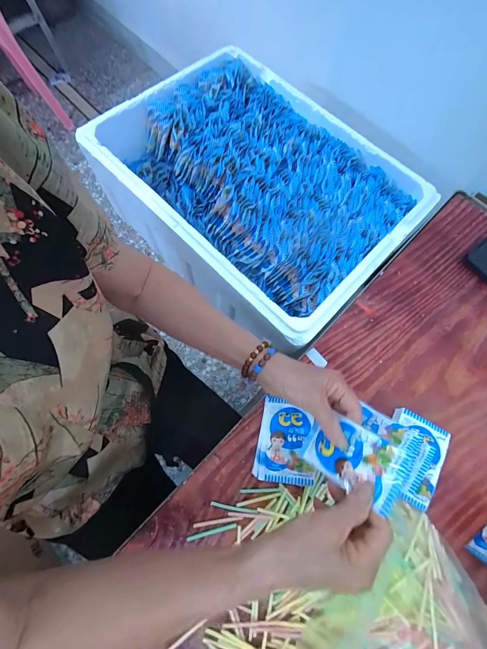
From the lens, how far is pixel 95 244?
0.272 meters

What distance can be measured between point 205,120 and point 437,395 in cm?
66.3

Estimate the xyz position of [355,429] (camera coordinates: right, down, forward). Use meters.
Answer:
(0.126, 0.117, 0.327)

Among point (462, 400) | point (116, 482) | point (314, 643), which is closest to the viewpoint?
point (314, 643)

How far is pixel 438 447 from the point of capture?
1.273ft

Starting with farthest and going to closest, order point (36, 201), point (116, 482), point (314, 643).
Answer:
point (116, 482) > point (314, 643) > point (36, 201)

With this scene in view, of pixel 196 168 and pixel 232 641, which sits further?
pixel 196 168

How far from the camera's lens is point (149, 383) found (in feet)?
1.479

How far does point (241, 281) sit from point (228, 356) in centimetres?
13.8

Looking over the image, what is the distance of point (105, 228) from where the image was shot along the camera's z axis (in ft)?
0.911

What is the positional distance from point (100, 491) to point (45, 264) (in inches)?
16.17

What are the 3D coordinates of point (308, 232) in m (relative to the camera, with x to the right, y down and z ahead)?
(0.119, -0.169, 0.510)

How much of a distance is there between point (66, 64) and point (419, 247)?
6.375 ft

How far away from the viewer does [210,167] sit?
561 millimetres

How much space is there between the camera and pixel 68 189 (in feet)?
0.729

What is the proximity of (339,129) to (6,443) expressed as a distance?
0.708 m

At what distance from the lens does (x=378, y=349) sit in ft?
1.475

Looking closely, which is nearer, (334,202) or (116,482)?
(116,482)

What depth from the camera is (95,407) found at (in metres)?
0.298

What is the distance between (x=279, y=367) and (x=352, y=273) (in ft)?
0.750

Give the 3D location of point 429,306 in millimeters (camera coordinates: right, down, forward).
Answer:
(310, -32, 471)

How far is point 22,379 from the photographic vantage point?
22.6 centimetres
